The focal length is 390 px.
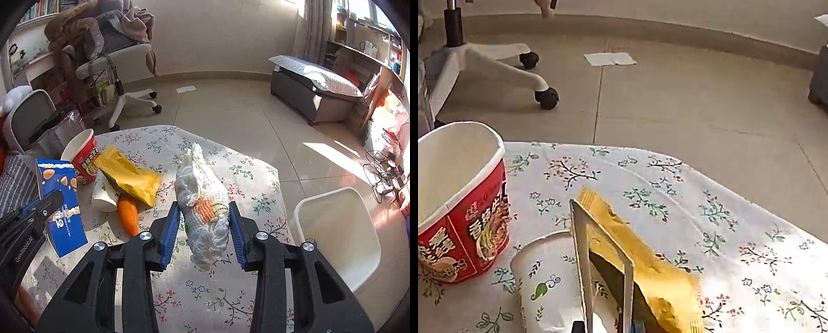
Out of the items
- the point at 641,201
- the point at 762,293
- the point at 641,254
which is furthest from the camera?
the point at 641,201

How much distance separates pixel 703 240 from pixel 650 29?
1.453 metres

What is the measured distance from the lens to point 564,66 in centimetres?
132.1

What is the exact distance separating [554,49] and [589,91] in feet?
1.300

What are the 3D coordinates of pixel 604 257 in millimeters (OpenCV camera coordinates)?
(-11, 52, 224)

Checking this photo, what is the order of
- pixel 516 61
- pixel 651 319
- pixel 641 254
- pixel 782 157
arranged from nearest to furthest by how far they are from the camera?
pixel 651 319, pixel 641 254, pixel 782 157, pixel 516 61

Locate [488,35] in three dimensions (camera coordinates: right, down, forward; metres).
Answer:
(-0.570, -0.590, 1.591)

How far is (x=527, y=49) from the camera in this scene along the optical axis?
126.0cm

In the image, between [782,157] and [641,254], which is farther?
[782,157]

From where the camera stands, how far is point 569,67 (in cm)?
131.5

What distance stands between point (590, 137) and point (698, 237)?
644 mm

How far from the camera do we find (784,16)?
158.6 cm

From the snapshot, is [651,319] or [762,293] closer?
[651,319]

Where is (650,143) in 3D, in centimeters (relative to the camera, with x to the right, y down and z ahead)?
(6.7, -5.9, 96.9)

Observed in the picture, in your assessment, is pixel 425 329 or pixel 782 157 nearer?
pixel 425 329

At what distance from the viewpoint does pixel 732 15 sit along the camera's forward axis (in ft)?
5.271

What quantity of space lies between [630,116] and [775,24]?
100.7 centimetres

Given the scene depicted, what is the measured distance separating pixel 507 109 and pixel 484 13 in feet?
2.750

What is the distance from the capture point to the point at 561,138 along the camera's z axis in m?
0.946

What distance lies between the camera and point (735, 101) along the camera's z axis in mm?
1235

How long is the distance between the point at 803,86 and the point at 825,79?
0.222 m

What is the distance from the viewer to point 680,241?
0.341 meters

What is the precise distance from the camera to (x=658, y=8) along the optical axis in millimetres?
1608
